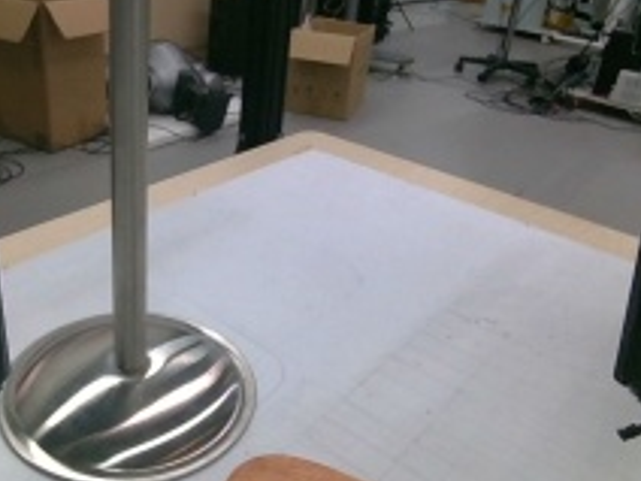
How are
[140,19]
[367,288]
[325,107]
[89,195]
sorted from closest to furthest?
[140,19] → [367,288] → [89,195] → [325,107]

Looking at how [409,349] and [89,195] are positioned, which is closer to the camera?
[409,349]

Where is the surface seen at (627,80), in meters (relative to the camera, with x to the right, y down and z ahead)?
(1.557, -0.825, 3.527)

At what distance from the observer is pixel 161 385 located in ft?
1.23

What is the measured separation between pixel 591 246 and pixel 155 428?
1.491 ft

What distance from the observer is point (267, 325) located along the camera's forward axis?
17.94 inches

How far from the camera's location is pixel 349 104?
298.6 centimetres

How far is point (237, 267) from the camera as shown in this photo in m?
0.52

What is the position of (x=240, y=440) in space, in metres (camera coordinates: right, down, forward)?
(-0.045, 0.109, 0.360)

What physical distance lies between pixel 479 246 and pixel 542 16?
5.45 meters

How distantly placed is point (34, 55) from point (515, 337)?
2.10m

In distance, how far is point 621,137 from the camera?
3.28m

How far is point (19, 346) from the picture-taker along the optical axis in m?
0.40

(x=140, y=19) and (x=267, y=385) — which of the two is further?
(x=267, y=385)

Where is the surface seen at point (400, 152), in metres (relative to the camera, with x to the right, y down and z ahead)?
(0.319, -0.361, 2.742)

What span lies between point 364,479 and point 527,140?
9.542 ft

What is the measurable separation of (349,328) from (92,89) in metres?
2.19

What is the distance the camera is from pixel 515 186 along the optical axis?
2560 mm

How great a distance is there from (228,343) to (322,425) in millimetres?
86

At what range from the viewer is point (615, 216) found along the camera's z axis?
7.841ft

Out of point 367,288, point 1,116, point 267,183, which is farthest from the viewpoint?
point 1,116

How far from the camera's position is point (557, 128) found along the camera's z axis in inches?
130.18

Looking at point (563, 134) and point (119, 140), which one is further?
point (563, 134)
